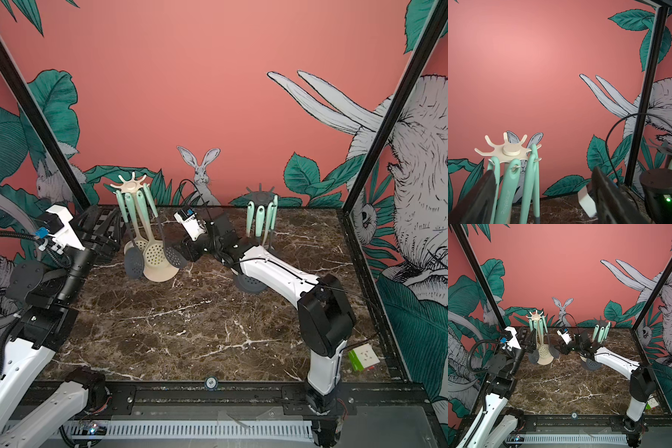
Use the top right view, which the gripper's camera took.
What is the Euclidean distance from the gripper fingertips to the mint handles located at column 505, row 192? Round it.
13 centimeters.

